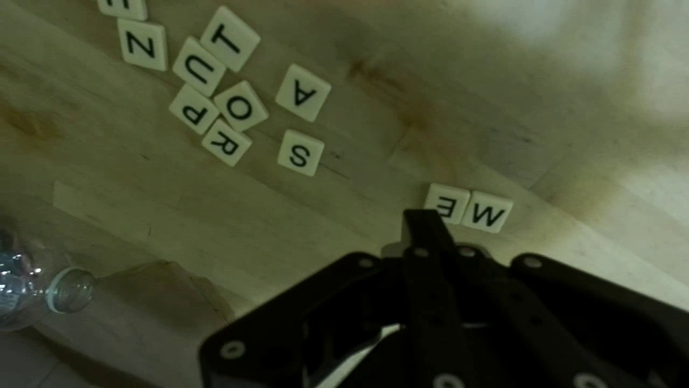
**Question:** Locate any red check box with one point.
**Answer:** not in this picture

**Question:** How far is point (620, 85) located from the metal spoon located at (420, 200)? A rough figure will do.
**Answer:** not visible

**Question:** Estimate depth: point (576, 289). A rough figure will do.
**Answer:** 107 millimeters

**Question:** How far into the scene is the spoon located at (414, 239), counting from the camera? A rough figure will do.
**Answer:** spoon not found

**Question:** Find a tile. Give the pixel, then the depth in mm.
**Answer:** (302, 92), 167 millimeters

